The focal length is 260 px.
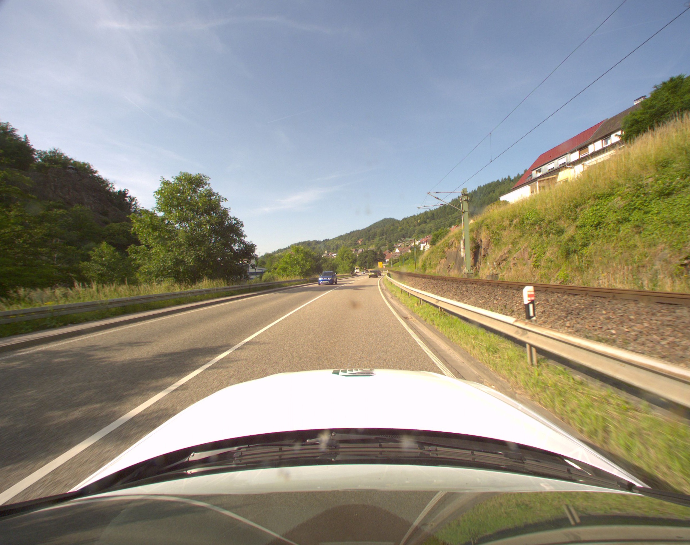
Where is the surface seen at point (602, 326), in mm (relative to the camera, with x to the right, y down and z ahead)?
(4272, 936, 4373)

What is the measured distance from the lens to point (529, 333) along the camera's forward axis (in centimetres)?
364

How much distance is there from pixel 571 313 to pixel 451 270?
81.7 feet

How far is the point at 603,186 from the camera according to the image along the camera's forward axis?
1150 centimetres

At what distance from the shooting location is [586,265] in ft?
35.9

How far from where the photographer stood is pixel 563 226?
12.7 metres

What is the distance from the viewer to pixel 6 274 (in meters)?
16.4

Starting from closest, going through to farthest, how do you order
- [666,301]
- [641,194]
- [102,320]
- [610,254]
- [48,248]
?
[666,301] → [102,320] → [641,194] → [610,254] → [48,248]

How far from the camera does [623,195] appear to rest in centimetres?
1030

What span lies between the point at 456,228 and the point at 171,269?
2732cm

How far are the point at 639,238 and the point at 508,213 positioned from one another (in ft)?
35.0

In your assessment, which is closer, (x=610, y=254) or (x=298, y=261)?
(x=610, y=254)

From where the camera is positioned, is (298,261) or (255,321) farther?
(298,261)

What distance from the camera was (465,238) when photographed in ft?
74.3

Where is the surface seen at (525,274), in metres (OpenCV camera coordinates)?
(9.96, 0.20, 14.65)

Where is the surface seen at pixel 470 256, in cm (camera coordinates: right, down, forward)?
(1156, -135, 2473)

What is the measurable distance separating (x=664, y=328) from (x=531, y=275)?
38.0 ft

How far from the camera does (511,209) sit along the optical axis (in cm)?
1876

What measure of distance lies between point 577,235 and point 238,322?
14.6 m

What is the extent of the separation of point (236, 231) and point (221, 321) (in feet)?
40.5

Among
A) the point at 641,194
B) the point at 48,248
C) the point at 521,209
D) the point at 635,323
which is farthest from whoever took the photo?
the point at 48,248

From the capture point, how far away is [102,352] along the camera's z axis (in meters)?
4.75

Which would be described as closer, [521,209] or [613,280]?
[613,280]
